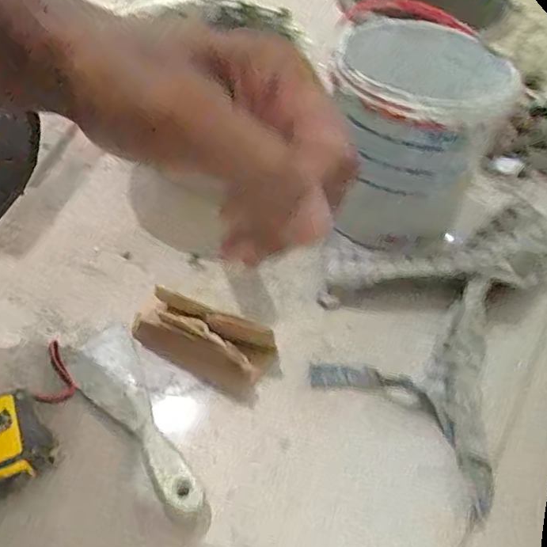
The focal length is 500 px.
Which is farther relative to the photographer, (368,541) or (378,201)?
(378,201)

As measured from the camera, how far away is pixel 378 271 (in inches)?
21.39

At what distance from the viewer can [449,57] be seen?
0.627 meters

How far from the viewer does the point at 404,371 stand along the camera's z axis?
47.5cm

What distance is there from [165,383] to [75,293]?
0.158 meters

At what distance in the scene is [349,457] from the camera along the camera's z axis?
0.435 meters

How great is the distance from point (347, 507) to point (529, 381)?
0.760 feet

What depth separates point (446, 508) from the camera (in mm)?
404

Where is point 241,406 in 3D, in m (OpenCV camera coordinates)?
(-0.029, 0.123, 0.462)

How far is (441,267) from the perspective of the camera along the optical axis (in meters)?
0.525

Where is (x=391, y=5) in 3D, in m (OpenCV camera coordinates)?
(0.151, -0.344, 0.631)

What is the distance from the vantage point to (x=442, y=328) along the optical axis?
496mm

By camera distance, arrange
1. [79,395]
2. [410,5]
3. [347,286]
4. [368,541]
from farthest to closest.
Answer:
[410,5] → [347,286] → [79,395] → [368,541]

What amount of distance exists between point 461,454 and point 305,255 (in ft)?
0.846

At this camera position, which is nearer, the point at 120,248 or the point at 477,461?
the point at 477,461

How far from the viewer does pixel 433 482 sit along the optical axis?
41.7 centimetres

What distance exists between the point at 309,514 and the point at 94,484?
0.584ft

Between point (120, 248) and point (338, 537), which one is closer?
point (338, 537)

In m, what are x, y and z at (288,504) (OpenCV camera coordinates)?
(0.013, 0.191, 0.413)

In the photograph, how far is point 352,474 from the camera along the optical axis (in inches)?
16.76

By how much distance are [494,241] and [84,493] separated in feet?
1.518

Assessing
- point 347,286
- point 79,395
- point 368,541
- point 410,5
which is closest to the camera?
point 368,541

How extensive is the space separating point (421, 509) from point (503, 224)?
327 mm
